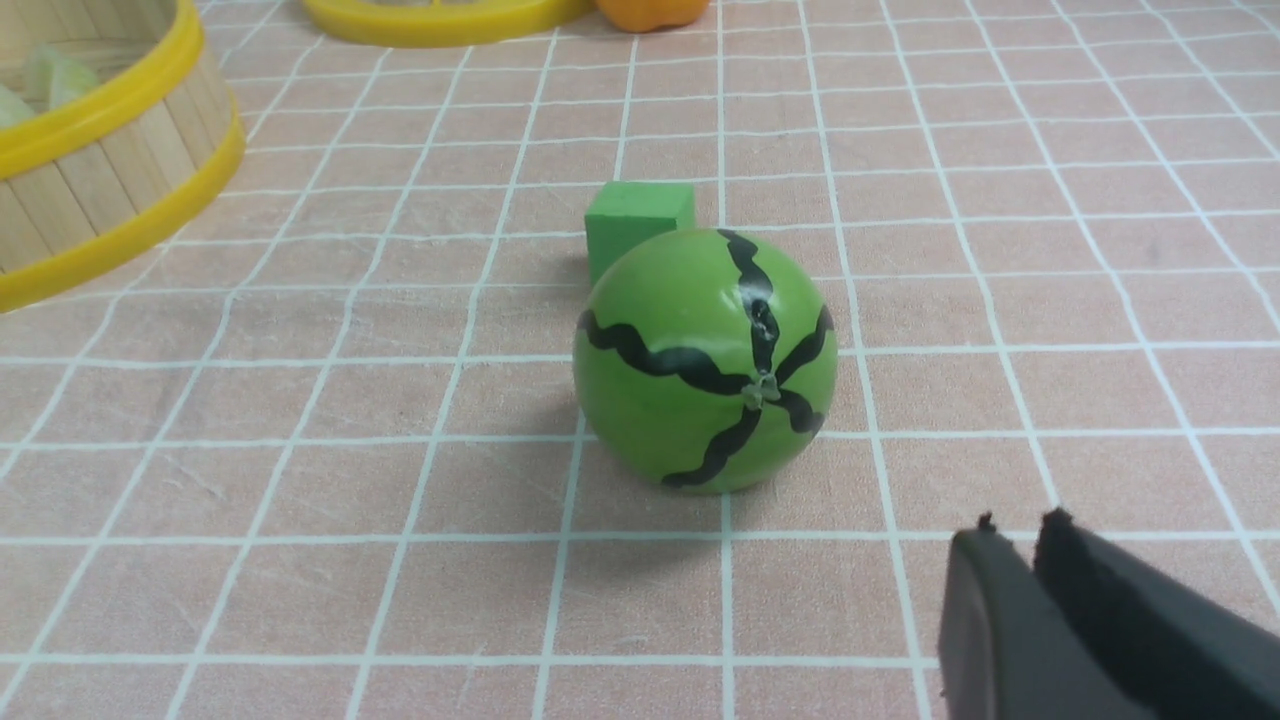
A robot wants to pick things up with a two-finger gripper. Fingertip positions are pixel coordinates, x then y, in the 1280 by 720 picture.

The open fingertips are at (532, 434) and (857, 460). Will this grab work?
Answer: No

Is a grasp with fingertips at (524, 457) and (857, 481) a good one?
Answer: No

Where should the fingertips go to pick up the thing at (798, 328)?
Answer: [[558, 398], [846, 324]]

